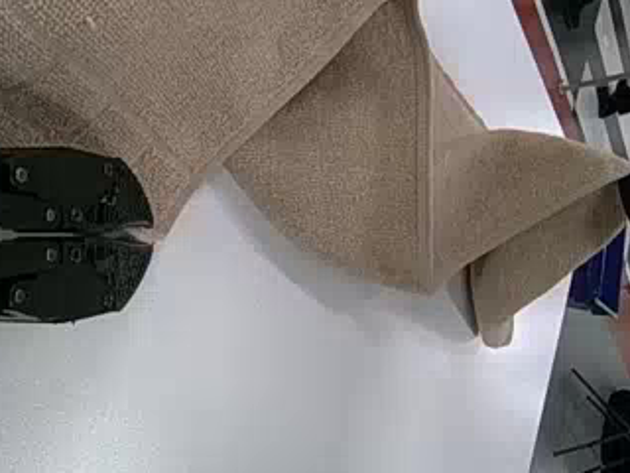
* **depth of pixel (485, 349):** 458 millimeters.
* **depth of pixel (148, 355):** 202 millimeters.
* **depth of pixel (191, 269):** 217 millimeters.
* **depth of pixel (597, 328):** 3846 millimeters.
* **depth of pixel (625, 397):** 3871 millimeters.
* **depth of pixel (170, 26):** 194 millimeters.
